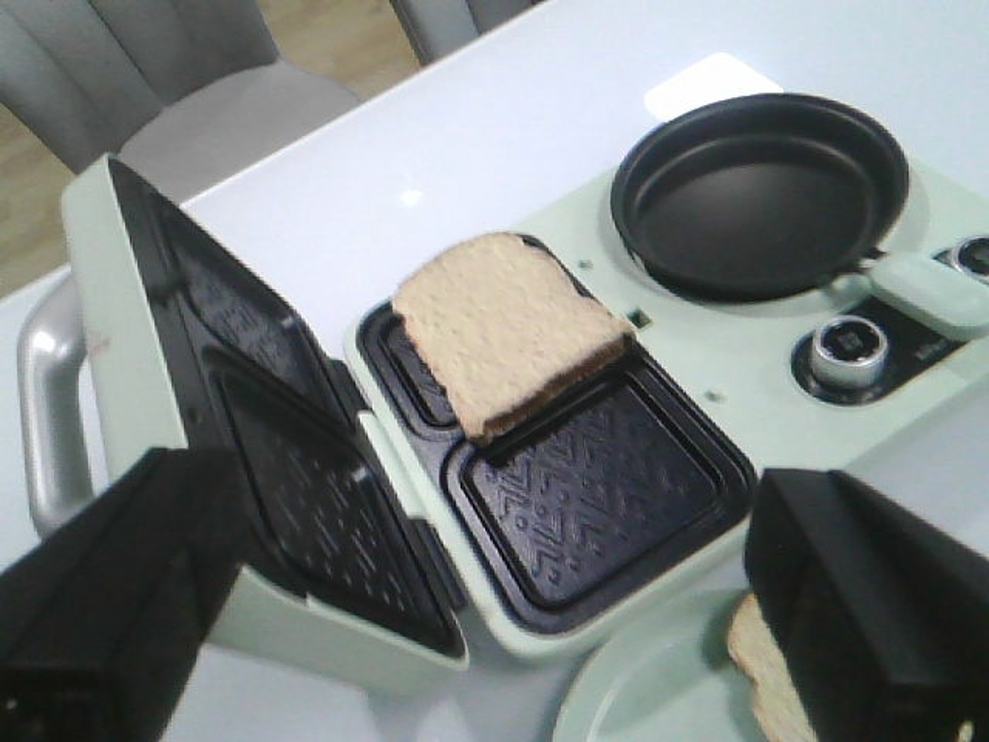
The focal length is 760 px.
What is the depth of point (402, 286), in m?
0.478
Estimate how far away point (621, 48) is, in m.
0.706
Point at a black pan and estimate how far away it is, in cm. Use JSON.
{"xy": [761, 197], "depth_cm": 47.2}
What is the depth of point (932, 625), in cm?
7.3
